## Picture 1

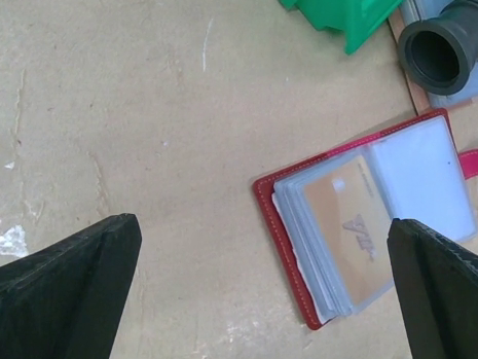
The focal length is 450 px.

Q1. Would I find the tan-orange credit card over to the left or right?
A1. Right.

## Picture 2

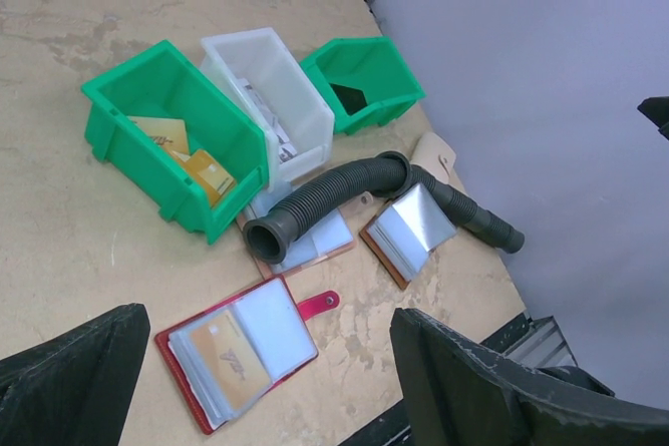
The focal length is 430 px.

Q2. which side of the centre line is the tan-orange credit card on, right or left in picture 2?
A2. Left.

